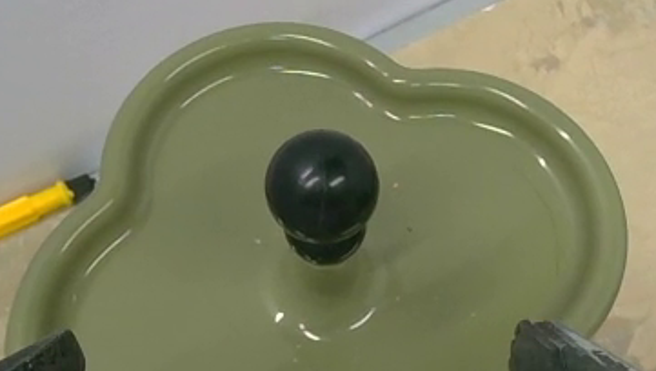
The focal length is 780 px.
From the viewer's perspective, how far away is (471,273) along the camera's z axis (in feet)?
0.848

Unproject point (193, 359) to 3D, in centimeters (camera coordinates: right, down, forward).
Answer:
(-4.2, 5.5, 24.7)

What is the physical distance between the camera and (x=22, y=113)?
507mm

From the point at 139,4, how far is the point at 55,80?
7.3cm

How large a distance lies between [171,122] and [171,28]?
253mm

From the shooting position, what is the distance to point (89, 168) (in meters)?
0.578

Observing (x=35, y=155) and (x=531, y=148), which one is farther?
(x=35, y=155)

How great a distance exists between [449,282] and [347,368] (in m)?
0.044

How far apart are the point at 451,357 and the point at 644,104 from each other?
1.344 feet

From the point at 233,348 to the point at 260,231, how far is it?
0.041 metres

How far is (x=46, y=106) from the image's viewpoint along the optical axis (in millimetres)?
513

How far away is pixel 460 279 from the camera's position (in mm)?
258

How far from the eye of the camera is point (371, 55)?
291mm

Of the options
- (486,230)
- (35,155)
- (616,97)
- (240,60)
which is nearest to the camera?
(486,230)

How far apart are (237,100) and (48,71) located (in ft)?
0.814

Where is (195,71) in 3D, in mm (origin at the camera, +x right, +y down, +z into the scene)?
(-48, -41, 289)

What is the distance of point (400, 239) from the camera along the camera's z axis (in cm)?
26.5

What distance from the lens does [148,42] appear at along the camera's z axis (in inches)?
20.49

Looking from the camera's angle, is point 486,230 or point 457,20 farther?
point 457,20

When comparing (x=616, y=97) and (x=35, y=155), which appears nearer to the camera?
(x=35, y=155)

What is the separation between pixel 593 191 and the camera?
26.0 cm

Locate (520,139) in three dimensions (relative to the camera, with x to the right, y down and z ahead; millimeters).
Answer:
(68, -16, 276)

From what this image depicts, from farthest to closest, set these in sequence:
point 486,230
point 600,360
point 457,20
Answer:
1. point 457,20
2. point 486,230
3. point 600,360
